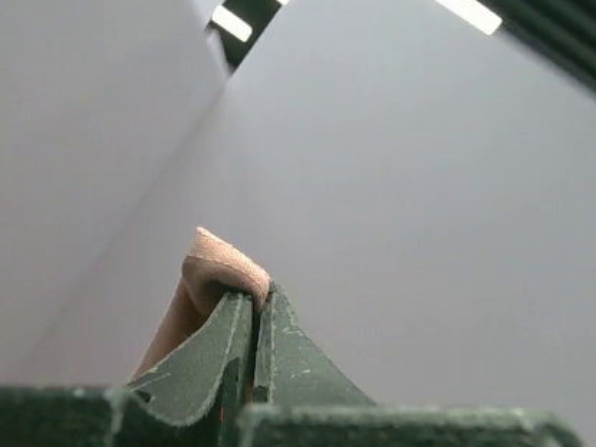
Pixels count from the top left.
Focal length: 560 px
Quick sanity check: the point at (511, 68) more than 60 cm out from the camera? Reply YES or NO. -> YES
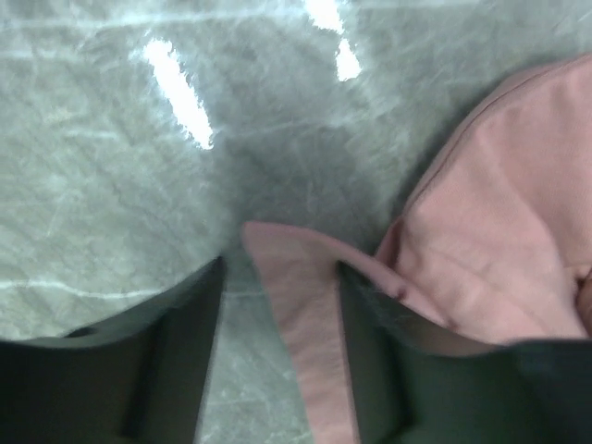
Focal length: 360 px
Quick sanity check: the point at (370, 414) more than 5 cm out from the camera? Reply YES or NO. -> YES
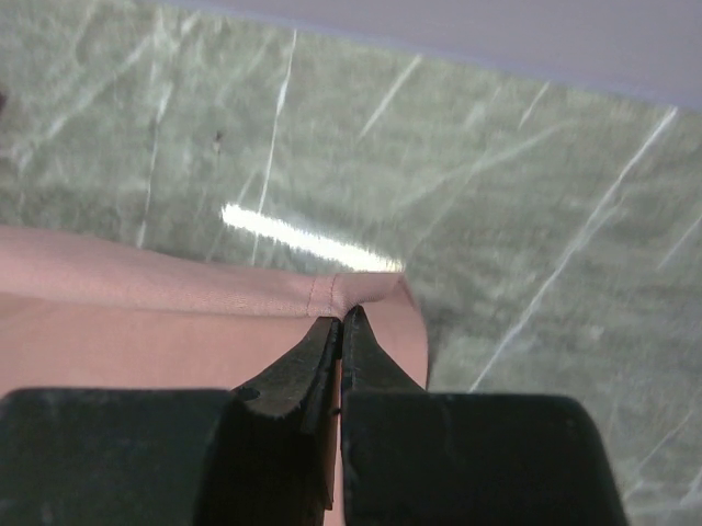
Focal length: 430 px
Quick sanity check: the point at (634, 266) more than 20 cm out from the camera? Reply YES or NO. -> YES
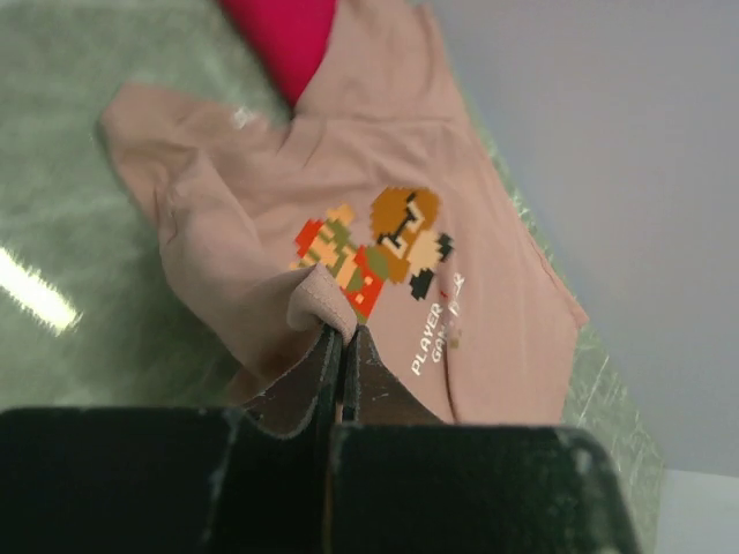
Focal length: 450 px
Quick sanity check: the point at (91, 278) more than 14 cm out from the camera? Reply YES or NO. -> YES
